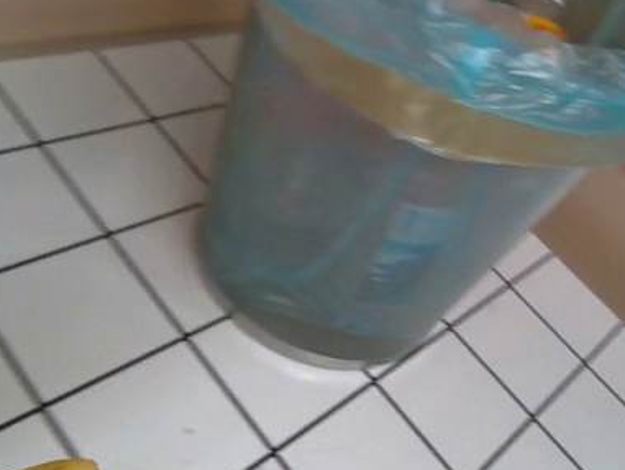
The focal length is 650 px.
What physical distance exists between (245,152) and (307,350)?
15.2 centimetres

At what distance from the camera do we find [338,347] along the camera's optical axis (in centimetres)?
44.7

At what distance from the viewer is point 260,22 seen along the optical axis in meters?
0.326

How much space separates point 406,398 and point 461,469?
65mm

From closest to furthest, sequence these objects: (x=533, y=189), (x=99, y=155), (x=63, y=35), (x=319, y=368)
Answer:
1. (x=533, y=189)
2. (x=319, y=368)
3. (x=99, y=155)
4. (x=63, y=35)

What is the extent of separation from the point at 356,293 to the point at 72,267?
0.204m

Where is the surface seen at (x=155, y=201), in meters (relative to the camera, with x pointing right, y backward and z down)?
(-0.123, -0.528, -0.026)

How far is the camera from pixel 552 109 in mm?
259

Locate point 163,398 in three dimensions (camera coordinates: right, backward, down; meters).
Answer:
(-0.094, -0.420, 0.104)

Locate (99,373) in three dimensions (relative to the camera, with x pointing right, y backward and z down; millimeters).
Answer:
(-132, -418, 87)

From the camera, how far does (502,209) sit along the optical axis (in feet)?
1.057

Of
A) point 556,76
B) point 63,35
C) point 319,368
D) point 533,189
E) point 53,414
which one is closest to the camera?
point 556,76

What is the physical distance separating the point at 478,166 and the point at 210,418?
24.3cm

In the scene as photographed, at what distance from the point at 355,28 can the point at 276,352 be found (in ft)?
0.857

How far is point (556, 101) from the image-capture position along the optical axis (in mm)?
259

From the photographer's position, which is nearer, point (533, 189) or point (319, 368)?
point (533, 189)

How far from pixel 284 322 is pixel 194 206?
5.89 inches

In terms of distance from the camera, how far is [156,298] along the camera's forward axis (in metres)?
0.468

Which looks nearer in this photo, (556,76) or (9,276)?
(556,76)

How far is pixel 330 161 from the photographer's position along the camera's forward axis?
13.64 inches

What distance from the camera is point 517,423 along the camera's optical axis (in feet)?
1.639

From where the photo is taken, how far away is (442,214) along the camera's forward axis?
322 mm

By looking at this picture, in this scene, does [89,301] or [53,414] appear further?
[89,301]
